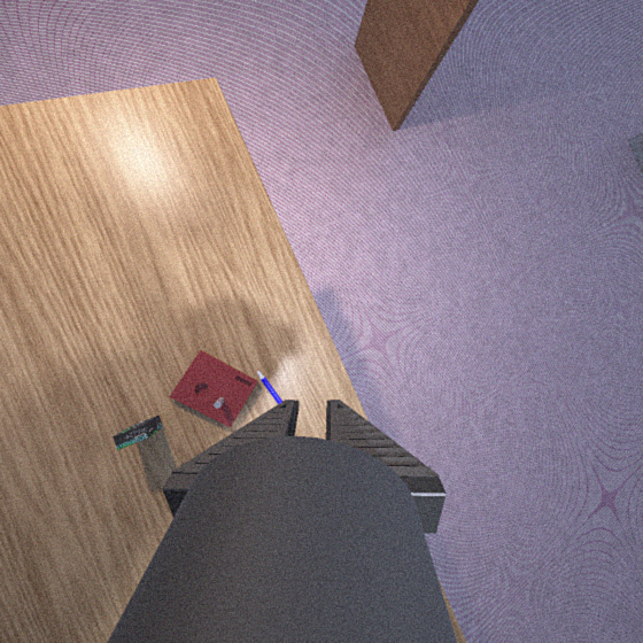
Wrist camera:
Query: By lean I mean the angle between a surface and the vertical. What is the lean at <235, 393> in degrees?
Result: Approximately 90°
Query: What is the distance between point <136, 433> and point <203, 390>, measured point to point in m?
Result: Approximately 0.10 m
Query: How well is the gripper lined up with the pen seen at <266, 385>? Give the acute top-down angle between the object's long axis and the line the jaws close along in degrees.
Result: Approximately 54°
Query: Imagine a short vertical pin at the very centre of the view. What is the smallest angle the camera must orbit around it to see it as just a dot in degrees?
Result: Approximately 15°
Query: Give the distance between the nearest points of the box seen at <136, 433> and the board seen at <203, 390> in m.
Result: Approximately 0.03 m
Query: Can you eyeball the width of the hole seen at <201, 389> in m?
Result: Approximately 0.02 m
